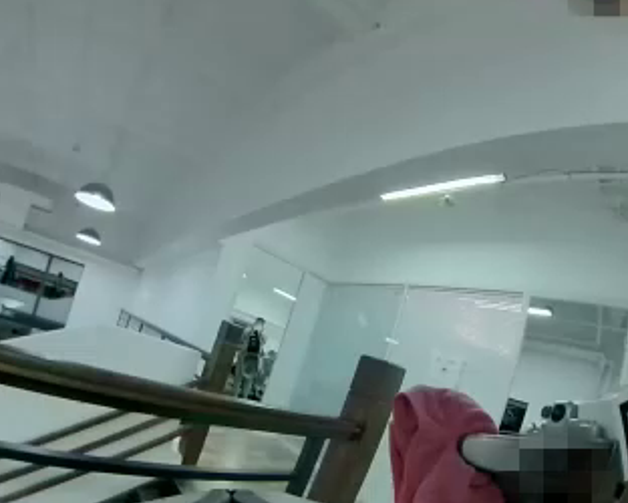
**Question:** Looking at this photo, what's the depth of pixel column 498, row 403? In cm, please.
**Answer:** 237.8

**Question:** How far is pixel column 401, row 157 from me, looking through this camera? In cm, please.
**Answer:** 154.3

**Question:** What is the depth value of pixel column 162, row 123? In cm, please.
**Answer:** 397.1

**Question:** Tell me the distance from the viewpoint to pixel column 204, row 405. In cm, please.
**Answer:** 65.8

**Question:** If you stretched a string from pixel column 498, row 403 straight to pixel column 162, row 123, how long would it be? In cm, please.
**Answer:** 504.6

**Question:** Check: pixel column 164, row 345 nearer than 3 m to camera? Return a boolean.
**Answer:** true

